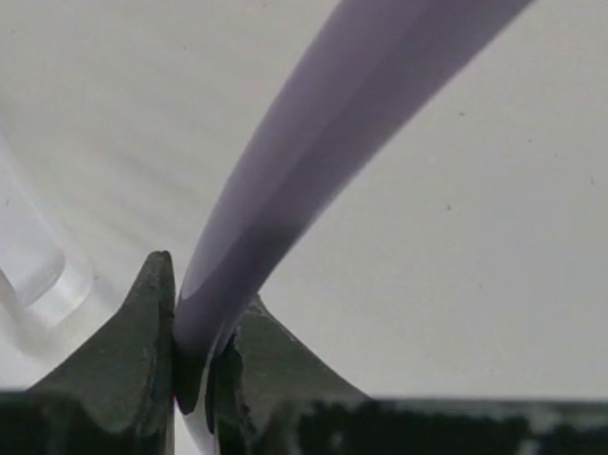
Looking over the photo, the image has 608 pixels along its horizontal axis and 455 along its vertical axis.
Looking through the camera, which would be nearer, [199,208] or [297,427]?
[297,427]

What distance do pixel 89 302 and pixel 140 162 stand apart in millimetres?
66

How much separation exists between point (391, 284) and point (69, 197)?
0.479 feet

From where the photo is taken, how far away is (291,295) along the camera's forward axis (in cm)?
28.1

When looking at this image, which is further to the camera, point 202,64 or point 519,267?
point 202,64

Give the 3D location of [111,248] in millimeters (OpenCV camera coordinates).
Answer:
(-85, 9, 294)

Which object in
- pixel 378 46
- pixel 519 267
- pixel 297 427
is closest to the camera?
pixel 297 427

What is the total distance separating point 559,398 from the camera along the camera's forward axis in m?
0.266

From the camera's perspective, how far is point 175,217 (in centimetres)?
29.1

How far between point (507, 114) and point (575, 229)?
0.050 metres

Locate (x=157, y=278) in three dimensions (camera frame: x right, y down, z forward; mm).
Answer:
(-27, 9, 124)

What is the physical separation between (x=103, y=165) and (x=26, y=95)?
0.055 m

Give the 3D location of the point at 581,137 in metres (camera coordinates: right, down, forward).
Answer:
(0.103, -0.035, 0.272)

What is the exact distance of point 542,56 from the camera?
0.907 ft

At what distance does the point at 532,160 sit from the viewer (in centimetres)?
27.3

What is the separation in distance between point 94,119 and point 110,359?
0.236 m

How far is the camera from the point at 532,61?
0.908ft

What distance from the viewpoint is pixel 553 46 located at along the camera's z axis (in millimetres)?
277

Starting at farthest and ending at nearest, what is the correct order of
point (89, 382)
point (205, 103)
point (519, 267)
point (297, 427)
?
point (205, 103), point (519, 267), point (89, 382), point (297, 427)

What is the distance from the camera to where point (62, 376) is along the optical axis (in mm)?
82

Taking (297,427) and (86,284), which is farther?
(86,284)

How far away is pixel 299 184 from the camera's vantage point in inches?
2.71

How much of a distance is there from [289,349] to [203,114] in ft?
0.705
